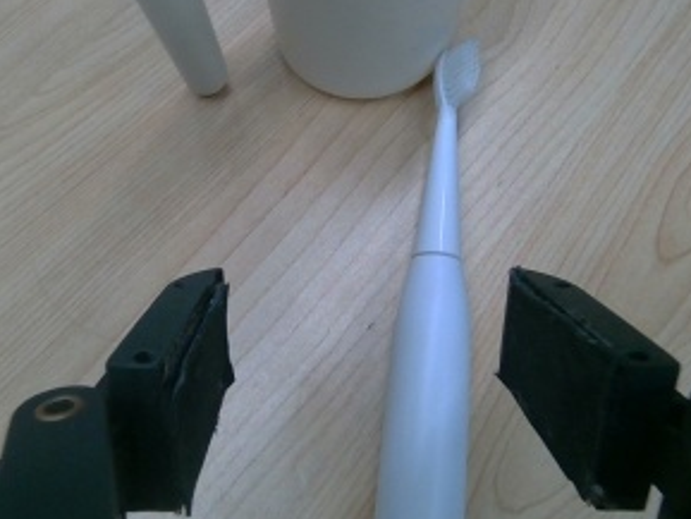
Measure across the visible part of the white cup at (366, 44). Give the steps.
Actual size ≈ 6.1 cm
Opposite edges: (278, 44), (448, 44)
Size in pixels = 448 - 278 = 170 px
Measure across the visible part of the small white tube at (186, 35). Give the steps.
Actual size ≈ 1.7 cm
Opposite edges: (166, 47), (210, 21)
Size in pixels = √((210 - 166)² + (47 - 21)²) = 51 px
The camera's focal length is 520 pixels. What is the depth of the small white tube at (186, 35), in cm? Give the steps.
Depth = focal length × actual size / size in pixels = 520 × 1.7 / 51 = 17.3 cm
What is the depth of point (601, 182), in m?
0.185
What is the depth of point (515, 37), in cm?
20.5
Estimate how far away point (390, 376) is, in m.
0.157
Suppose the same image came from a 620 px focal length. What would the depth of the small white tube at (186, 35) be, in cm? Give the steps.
Depth = focal length × actual size / size in pixels = 620 × 1.7 / 51 = 20.7 cm
